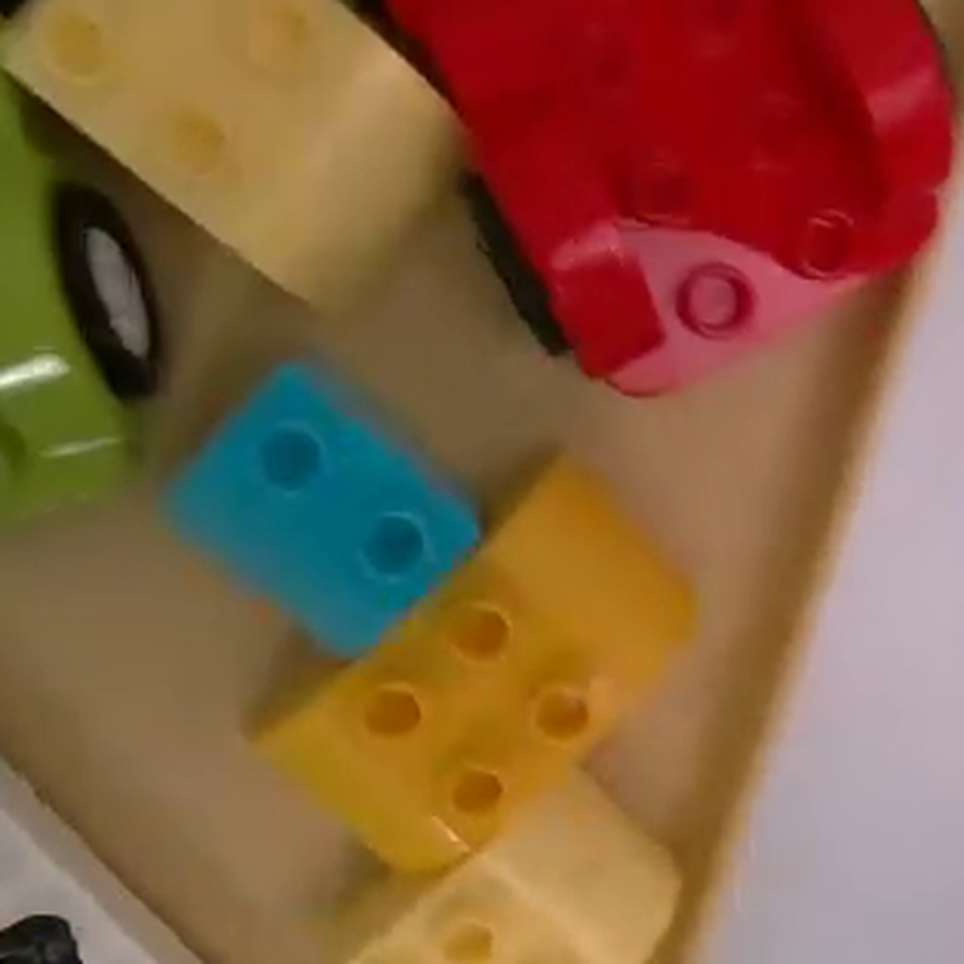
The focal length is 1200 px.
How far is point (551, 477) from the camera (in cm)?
17.0
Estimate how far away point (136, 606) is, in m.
0.17
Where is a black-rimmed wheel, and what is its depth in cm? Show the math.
Location: (108, 287)
Edge pixels: (81, 187), (137, 398)
Span in the image = √((137 - 81)² + (398 - 187)²) = 218 px
Actual span ≈ 2.7 cm
Depth = focal length · actual span / span in the image = 1200 · 2.7 / 218 = 14.9 cm
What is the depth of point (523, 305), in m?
0.16
